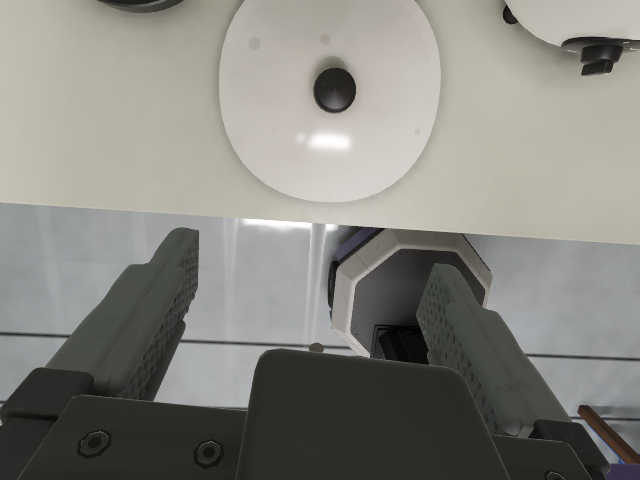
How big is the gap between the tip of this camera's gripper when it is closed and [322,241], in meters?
1.16

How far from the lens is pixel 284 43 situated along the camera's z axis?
1.235ft

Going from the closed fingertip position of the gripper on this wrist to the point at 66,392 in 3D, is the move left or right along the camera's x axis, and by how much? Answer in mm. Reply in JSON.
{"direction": "left", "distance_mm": 48}

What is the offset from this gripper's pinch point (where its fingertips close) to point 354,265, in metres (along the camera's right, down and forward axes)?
(0.104, 0.061, 0.957)

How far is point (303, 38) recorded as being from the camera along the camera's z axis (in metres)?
0.37

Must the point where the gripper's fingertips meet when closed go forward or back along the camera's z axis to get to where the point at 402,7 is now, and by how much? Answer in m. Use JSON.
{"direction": "forward", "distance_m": 0.227}

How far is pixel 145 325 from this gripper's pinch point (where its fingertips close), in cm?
7.4

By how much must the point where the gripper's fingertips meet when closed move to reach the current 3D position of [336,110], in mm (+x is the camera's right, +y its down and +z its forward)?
(18, -141, 209)

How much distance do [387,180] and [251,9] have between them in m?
0.23

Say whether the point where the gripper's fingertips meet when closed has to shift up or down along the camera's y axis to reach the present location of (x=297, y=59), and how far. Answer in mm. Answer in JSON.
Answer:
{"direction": "up", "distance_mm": 195}

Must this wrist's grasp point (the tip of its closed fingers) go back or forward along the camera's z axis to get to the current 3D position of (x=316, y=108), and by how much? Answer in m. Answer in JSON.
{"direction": "forward", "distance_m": 0.233}

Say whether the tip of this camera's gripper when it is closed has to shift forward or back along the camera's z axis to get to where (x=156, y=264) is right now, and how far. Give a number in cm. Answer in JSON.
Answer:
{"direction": "back", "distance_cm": 3.8}

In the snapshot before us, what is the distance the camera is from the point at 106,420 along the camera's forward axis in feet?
0.21

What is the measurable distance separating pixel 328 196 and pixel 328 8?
191 mm

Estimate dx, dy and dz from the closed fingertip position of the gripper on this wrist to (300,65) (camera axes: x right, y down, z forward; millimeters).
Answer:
(-17, -190, 221)

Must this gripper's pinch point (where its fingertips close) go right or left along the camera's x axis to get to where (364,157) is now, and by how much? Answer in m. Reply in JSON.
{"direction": "right", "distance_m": 0.052}

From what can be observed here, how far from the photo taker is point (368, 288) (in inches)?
43.38

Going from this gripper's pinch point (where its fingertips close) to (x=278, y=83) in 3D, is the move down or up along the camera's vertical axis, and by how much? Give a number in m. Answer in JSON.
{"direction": "up", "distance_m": 0.175}

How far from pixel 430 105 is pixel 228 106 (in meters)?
0.22

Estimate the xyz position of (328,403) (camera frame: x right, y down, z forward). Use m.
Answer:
(0.001, 0.020, 0.047)
